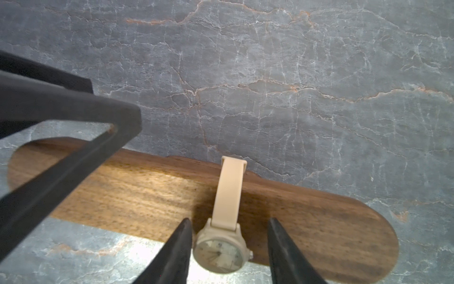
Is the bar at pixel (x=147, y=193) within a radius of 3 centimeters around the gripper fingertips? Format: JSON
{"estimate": false}
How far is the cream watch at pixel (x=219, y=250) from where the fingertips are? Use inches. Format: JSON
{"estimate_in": 0.6}
